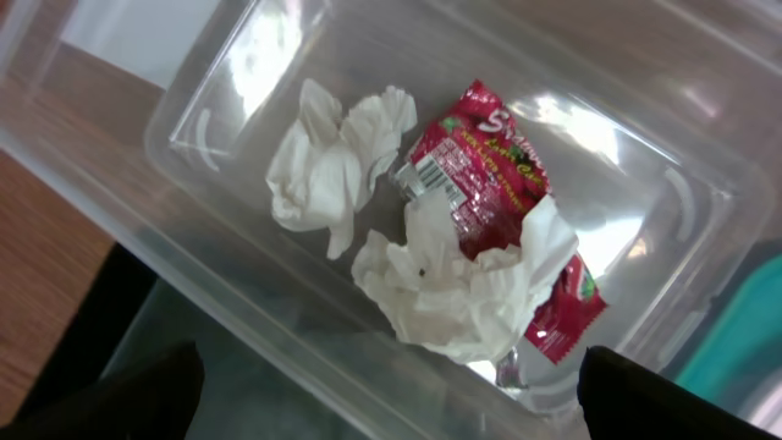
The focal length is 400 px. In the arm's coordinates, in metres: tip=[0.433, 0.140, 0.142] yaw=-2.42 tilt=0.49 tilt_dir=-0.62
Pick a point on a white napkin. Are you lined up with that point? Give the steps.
White napkin: pixel (457, 303)
Where the gripper would land: (413, 298)
Offset right in the image ~ 0.020 m
Offset up in the image ~ -0.003 m
Image right, in the arm's axes = (cos(yaw), sin(yaw)) = (cos(-2.42), sin(-2.42)) = (-0.751, -0.661)
Image up, in the arm's axes = (-sin(yaw), cos(yaw)) = (0.661, -0.751)
Move = offset right * image right + offset up * image up = 0.020 * (-0.751, -0.661) + (-0.003) * (0.661, -0.751) = (-0.017, -0.011) m
Goal = tip + move = (0.433, 0.140) + (-0.017, -0.011) = (0.416, 0.129) m
Length of the move = sqrt((-0.017)**2 + (-0.011)**2) = 0.02025 m
Lined up (within 0.02 m)? 0.02025 >= 0.02, so no
